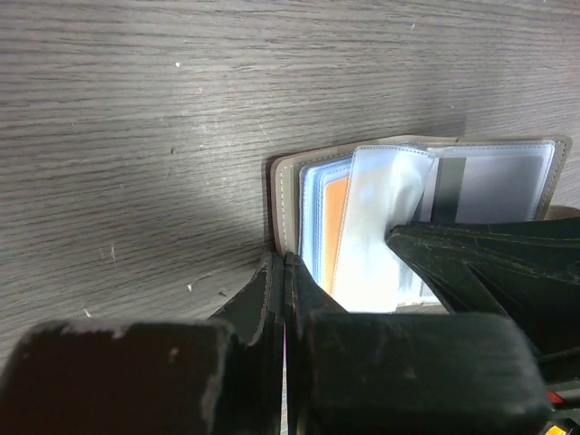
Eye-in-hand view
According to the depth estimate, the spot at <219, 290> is fourteen centimetres from the camera.
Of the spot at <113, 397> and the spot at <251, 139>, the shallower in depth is the spot at <113, 397>.
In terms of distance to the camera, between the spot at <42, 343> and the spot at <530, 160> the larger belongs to the spot at <530, 160>.
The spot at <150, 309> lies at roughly thirteen centimetres from the camera.
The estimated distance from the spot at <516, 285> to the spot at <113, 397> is sixteen centimetres.
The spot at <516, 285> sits fifteen centimetres from the camera.
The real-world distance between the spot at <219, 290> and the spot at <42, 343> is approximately eleven centimetres.
